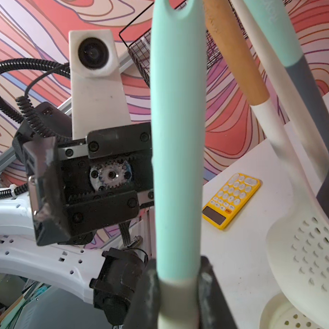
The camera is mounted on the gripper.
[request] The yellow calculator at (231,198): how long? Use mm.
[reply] Roughly 137 millimetres at its longest.
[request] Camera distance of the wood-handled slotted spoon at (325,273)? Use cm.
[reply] I'd estimate 24.0 centimetres.
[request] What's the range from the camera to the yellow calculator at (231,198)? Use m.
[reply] I'd estimate 0.545 metres.
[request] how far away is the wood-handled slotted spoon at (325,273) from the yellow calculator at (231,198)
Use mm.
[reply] Around 307 millimetres.
